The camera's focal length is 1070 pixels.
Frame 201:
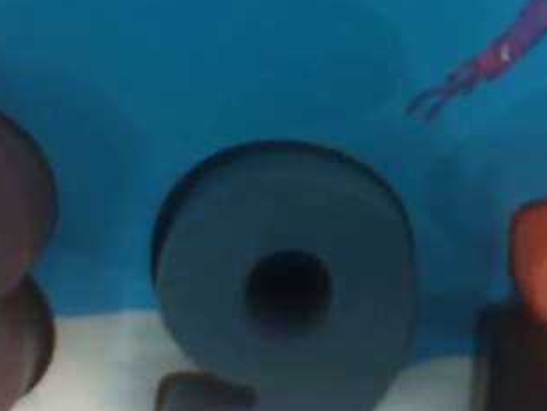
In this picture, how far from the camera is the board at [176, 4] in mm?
Approximately 110 millimetres.
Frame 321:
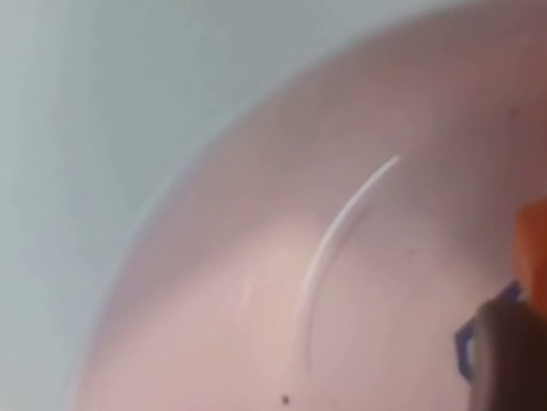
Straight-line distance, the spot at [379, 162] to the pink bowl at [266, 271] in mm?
I get 24 millimetres.
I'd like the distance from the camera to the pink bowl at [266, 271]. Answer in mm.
About 160 millimetres from the camera.
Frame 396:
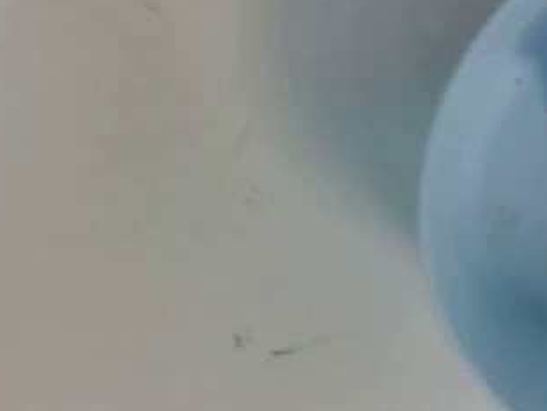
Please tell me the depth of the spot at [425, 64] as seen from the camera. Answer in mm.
I'd estimate 263 millimetres.
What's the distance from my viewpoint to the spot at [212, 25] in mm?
267 millimetres from the camera.
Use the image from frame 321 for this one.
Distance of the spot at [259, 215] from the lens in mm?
Depth: 159 millimetres.
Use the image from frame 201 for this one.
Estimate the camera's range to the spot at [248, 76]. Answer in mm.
Estimated at 112 millimetres.
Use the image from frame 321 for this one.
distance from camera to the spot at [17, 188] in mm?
It's about 170 millimetres away.
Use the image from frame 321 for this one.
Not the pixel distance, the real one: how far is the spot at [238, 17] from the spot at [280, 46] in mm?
Somewhere around 8 millimetres.
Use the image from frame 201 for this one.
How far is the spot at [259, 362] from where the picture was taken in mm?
About 118 millimetres.
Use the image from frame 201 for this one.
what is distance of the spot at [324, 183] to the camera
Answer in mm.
Looks like 109 millimetres.
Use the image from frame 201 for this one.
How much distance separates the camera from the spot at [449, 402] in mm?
About 128 millimetres.
